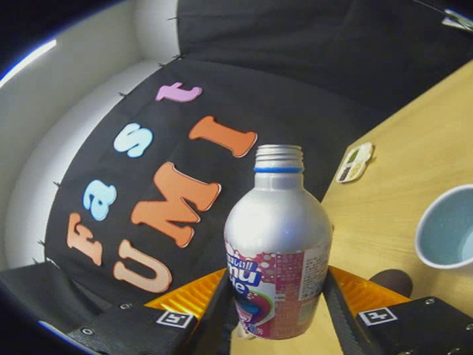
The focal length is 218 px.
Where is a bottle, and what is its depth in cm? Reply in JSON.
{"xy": [277, 246], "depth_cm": 10.0}
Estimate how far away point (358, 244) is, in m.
0.344
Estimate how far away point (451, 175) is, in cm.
19.8
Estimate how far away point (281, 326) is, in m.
0.112
